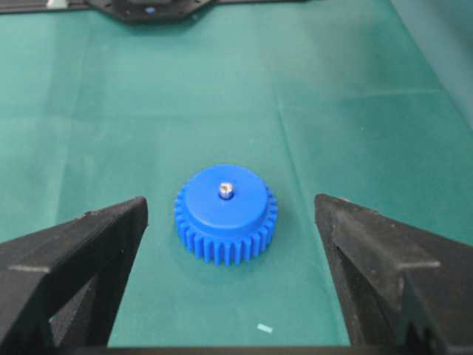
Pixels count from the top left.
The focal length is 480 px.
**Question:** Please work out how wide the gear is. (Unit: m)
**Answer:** 0.09

